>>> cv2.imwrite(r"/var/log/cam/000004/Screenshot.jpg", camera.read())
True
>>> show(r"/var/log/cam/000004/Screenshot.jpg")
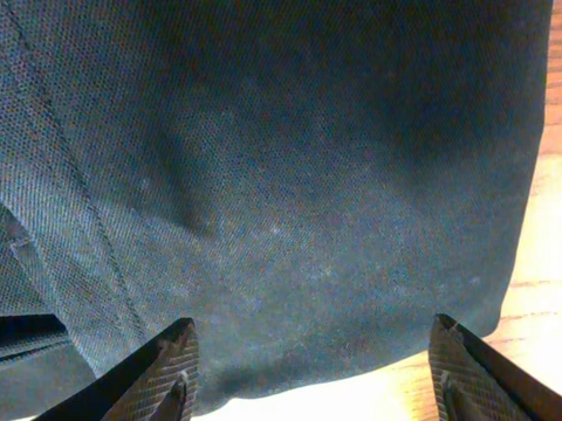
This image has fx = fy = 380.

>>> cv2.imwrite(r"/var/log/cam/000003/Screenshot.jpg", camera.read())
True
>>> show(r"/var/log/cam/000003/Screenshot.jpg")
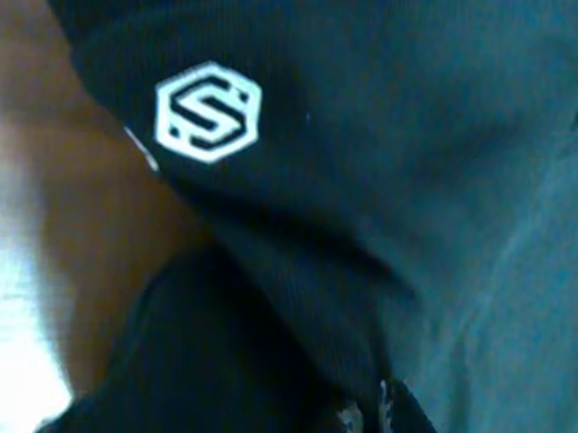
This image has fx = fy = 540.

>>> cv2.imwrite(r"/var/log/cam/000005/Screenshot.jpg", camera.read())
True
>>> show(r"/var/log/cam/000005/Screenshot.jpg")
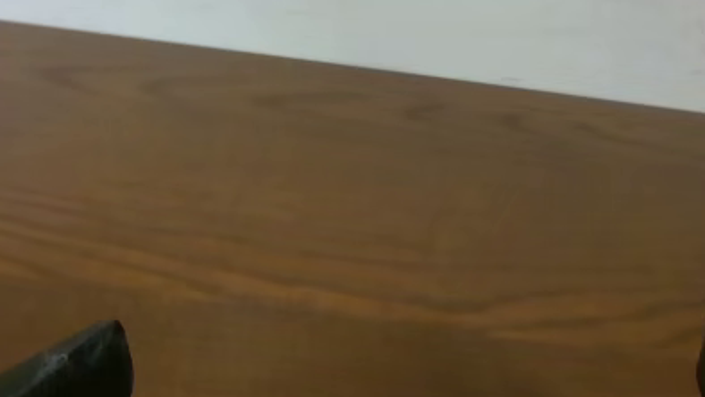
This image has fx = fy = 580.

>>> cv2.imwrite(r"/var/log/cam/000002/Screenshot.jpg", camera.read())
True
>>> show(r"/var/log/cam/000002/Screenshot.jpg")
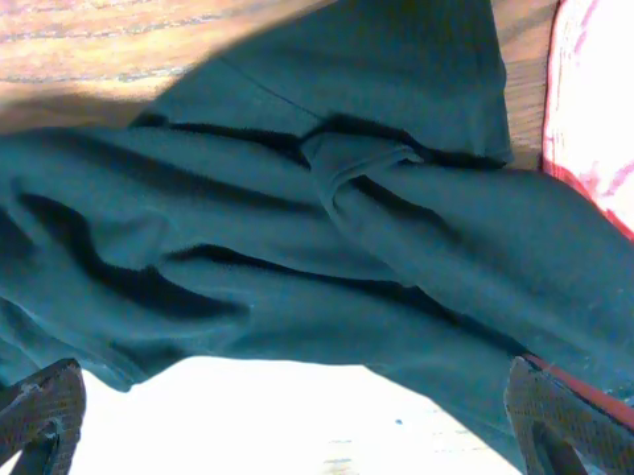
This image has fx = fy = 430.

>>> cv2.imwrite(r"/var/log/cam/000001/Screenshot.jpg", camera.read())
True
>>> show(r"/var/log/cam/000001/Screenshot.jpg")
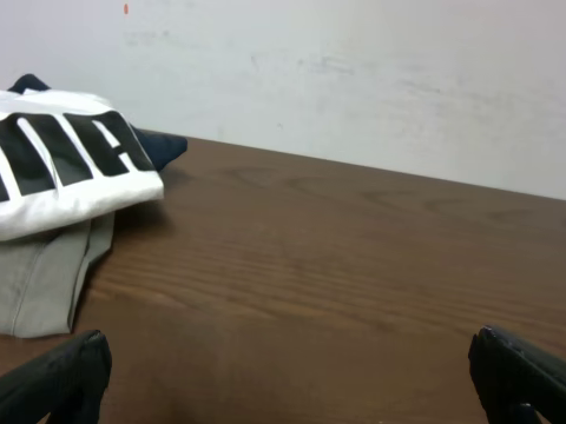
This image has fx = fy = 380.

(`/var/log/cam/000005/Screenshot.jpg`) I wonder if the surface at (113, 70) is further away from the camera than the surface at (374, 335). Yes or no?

yes

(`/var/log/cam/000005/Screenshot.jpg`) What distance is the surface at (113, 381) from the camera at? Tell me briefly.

Depth: 98mm.

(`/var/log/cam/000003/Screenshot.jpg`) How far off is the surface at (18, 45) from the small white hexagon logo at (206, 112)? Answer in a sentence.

It's about 37mm.

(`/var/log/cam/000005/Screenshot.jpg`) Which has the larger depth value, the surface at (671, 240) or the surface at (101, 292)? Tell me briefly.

Probably the surface at (671, 240).

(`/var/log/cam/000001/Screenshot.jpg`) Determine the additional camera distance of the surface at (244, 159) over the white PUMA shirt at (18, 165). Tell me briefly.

by 299mm

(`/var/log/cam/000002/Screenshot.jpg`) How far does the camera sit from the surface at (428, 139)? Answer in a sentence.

It's 266mm away.

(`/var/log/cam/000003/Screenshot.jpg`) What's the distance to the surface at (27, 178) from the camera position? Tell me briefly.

Roughly 121mm.

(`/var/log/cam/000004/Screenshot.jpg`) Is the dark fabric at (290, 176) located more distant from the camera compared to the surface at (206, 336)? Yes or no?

no

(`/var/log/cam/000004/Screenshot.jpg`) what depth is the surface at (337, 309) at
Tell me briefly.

About 163mm.

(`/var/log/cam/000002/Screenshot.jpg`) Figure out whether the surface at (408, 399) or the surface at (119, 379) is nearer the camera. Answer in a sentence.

That's the surface at (119, 379).

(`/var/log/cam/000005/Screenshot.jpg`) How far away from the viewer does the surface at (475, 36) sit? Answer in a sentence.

I'd say 556mm.

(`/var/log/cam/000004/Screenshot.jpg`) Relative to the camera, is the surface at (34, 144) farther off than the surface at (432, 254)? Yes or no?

no

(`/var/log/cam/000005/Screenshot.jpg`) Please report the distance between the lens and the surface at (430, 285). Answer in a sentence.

I'd estimate 349mm.

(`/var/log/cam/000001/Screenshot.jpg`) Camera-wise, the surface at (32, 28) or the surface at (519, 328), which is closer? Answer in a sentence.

The surface at (519, 328) is nearer the lens.

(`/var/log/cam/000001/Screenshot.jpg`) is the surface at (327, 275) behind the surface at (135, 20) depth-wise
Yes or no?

no

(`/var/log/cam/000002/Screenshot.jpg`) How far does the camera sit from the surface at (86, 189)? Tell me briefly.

Around 223mm.

